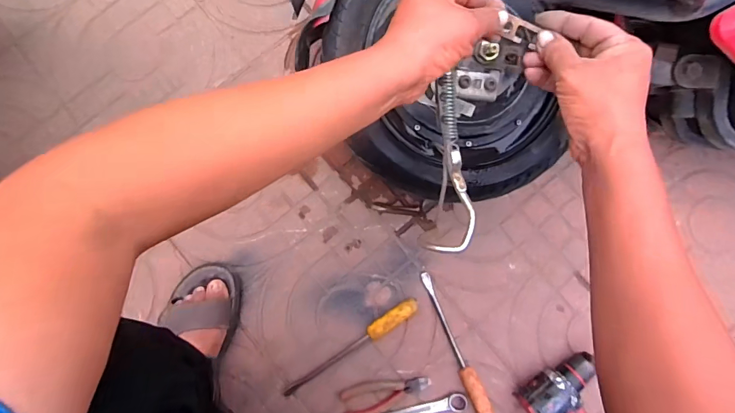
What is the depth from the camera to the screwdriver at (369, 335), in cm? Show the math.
Opposite edges: (284, 396), (416, 302)
Physical span parallel to the image plane ≈ 26.9 cm
Span in pixels = sqrt((416 - 284)^2 + (396 - 302)^2) = 162 px
Focal length ≈ 410 px
Depth = focal length * physical span / span in pixels = 410 * 26.9 / 162 = 68.1 cm
